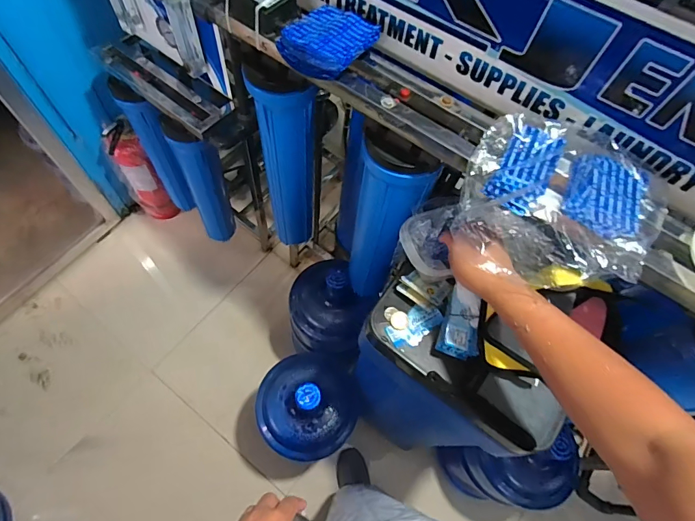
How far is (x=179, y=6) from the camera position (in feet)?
2.42

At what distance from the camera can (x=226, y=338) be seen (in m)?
1.44

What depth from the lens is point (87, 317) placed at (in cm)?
145.8

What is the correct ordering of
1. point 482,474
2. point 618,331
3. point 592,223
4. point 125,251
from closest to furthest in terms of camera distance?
point 592,223 → point 618,331 → point 482,474 → point 125,251

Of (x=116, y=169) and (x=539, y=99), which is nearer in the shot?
(x=539, y=99)

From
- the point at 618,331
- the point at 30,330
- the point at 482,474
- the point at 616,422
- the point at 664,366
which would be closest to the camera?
the point at 616,422

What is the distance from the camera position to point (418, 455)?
4.607ft

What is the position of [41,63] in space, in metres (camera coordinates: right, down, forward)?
(-0.814, -0.523, 1.019)

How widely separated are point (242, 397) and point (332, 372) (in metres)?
0.54

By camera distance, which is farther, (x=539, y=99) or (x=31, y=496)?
(x=31, y=496)

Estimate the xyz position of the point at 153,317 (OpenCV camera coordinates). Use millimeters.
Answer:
(-829, 242, 1663)

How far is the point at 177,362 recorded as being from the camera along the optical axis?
1.38 meters

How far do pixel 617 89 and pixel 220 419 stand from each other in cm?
139.9

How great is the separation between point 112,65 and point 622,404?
1176mm

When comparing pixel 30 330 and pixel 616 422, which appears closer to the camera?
pixel 616 422

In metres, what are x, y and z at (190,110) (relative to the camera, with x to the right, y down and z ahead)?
(-0.363, -0.347, 0.899)

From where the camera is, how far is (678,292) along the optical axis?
0.45 meters

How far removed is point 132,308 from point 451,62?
5.109 feet

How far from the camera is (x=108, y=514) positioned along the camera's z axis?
4.367 ft

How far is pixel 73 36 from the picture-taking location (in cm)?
103.1

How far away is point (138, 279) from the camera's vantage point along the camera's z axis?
1.65m

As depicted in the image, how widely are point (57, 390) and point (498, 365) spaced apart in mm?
1432

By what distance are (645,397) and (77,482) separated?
5.280 ft
